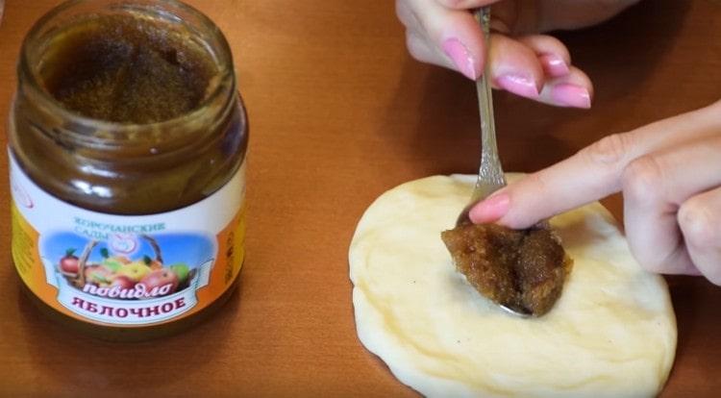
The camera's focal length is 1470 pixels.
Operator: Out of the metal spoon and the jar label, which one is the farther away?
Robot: metal spoon
